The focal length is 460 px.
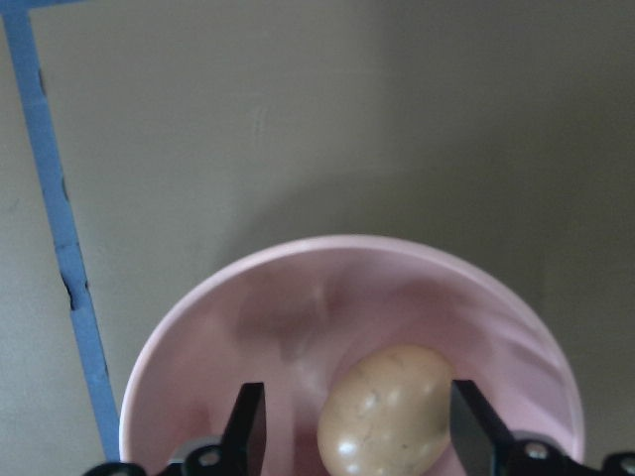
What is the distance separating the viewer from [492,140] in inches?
6.54

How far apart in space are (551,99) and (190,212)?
138 mm

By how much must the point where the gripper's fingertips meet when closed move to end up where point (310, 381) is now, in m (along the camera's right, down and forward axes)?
(-0.016, -0.003, 0.018)

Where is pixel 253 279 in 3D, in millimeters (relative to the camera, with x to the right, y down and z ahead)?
(-22, 14, 151)

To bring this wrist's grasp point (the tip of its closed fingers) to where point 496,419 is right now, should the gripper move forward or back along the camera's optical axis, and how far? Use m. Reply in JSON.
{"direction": "back", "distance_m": 0.036}

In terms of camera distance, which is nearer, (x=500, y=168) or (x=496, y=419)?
(x=496, y=419)

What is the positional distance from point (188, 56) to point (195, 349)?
0.335ft

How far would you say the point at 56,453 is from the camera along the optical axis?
200 mm

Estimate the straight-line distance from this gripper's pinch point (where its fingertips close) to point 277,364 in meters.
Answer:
0.033

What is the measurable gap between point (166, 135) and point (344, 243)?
0.091 m

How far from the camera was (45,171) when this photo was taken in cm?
17.3

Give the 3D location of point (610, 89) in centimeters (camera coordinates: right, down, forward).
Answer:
(10.2, -5.2, 16.1)

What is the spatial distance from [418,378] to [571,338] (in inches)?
2.82

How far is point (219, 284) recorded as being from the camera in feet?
0.403

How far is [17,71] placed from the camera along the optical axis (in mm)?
166

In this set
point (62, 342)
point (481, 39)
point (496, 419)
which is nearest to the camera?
point (496, 419)

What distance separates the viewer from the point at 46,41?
0.536 feet

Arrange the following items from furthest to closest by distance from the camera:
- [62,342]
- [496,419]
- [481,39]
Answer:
[62,342]
[481,39]
[496,419]

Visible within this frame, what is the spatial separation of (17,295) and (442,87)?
0.183 m

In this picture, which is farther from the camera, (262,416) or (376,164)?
(376,164)

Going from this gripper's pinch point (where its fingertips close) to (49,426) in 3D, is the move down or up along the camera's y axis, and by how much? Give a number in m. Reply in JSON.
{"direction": "down", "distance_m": 0.023}

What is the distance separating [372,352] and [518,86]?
0.108 m

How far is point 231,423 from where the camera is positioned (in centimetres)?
12.6

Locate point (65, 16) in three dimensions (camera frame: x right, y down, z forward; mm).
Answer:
(-90, -78, 161)

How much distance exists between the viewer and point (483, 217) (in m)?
0.172

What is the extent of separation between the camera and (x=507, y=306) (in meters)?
0.125
